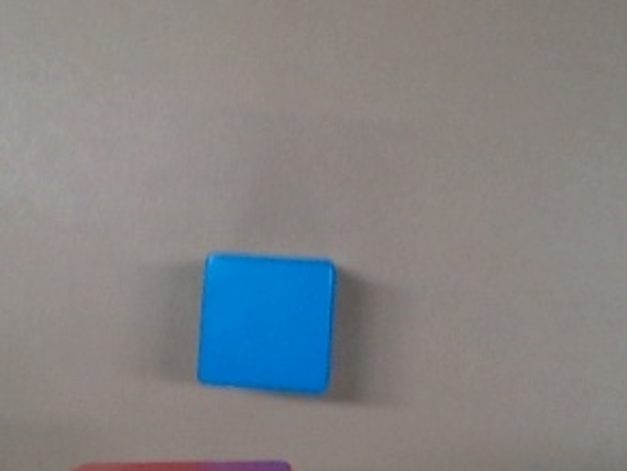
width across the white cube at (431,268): Not in this picture.
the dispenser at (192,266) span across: Not in this picture.
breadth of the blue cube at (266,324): 1.9 in.
